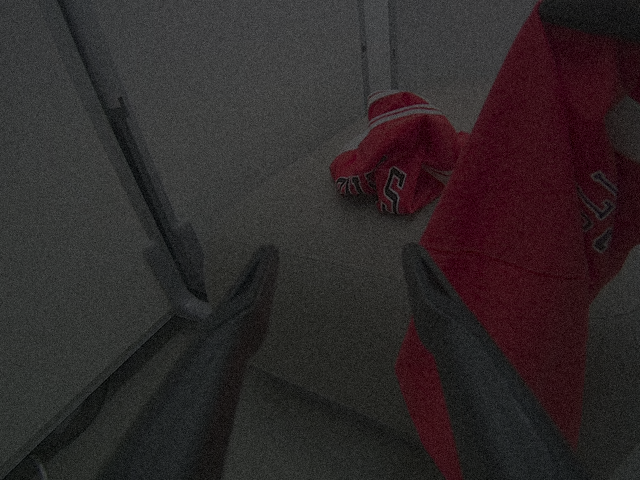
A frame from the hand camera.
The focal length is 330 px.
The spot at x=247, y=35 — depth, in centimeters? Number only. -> 80.2
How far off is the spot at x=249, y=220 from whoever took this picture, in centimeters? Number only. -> 46.3
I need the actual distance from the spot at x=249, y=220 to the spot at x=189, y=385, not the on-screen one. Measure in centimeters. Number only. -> 40.7
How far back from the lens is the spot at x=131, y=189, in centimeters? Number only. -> 63.6
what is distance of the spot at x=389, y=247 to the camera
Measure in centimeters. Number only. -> 34.4
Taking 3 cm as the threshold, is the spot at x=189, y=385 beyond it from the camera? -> Yes
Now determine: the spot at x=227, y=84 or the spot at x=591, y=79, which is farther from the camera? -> spot at x=227, y=84
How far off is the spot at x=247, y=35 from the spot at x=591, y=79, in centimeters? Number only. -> 85.4
